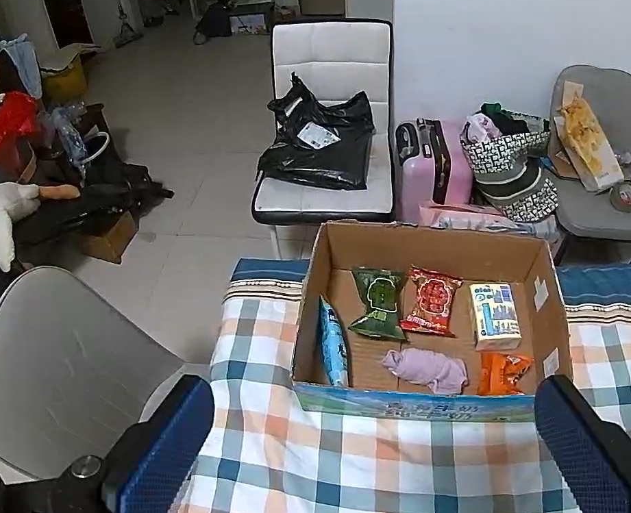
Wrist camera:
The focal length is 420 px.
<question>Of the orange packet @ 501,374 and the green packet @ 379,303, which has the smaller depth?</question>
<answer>The orange packet.</answer>
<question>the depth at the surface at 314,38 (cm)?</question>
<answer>122.2 cm.</answer>
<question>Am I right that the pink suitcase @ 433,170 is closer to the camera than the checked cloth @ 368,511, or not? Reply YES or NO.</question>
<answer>NO.</answer>
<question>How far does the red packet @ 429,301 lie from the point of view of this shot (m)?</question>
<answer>0.595 m.</answer>
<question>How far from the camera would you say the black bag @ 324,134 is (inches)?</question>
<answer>51.8 in.</answer>
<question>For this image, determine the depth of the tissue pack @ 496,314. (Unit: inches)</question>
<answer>21.3 in.</answer>
